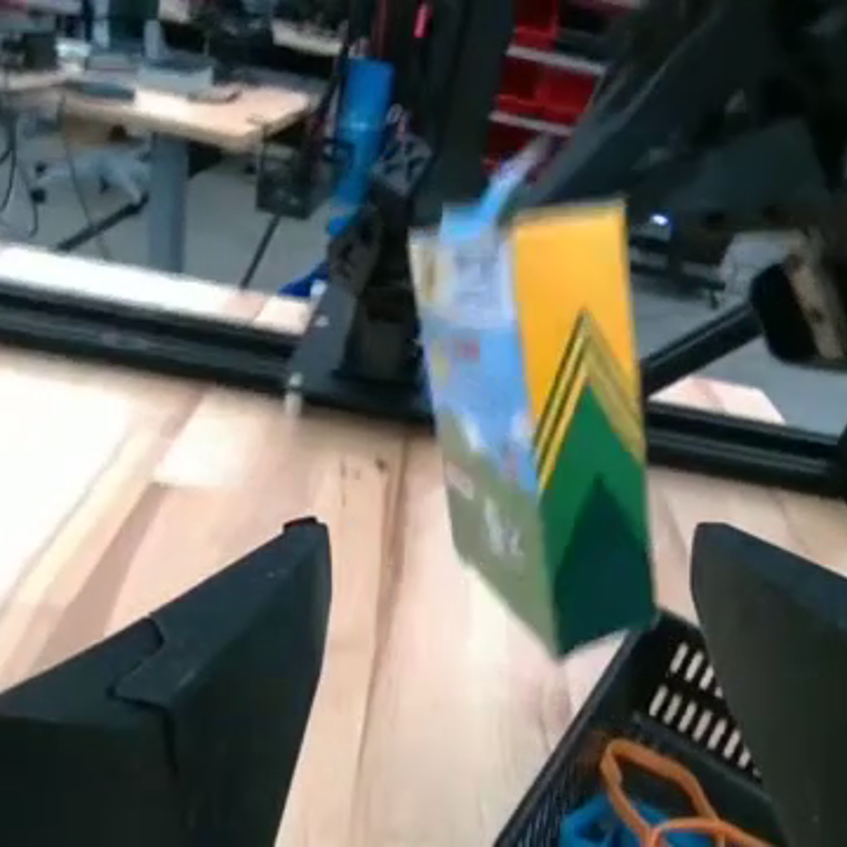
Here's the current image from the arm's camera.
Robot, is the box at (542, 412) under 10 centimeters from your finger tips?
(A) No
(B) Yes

(B)

